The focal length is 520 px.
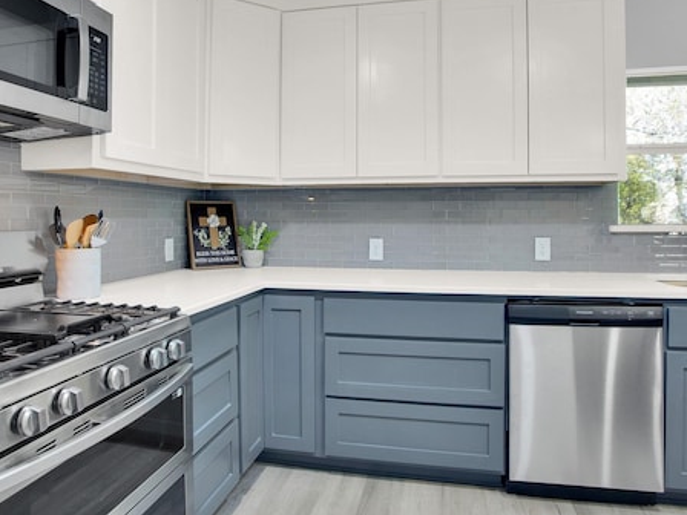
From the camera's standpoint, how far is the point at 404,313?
226 centimetres

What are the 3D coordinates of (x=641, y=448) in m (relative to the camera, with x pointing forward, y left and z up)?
(2.13, -1.18, -0.75)

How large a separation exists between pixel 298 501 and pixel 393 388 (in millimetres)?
604

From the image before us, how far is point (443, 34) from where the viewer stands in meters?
2.50

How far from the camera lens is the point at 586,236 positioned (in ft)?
8.96

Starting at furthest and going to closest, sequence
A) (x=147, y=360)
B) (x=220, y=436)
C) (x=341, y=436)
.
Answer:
1. (x=341, y=436)
2. (x=220, y=436)
3. (x=147, y=360)

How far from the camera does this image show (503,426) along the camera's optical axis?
2233 mm

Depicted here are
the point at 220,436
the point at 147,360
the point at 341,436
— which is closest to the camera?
the point at 147,360

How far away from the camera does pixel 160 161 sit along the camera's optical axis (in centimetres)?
207

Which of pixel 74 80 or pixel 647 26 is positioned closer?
pixel 74 80

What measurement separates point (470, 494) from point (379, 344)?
0.73 m

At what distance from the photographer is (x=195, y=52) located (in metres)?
2.34

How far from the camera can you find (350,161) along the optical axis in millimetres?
2628

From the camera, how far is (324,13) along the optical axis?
261 centimetres

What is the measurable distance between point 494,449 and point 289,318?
1038 mm

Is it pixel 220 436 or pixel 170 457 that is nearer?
pixel 170 457

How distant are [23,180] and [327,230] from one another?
1576 millimetres

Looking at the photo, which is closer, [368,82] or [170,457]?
[170,457]

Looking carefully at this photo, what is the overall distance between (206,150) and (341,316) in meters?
1.02

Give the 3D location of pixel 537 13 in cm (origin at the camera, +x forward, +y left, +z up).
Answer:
(242, -92, 116)

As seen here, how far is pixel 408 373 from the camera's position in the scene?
2285mm

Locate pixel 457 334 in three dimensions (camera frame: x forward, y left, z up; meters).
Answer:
(2.23, -0.48, -0.32)

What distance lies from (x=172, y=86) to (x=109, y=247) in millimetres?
751
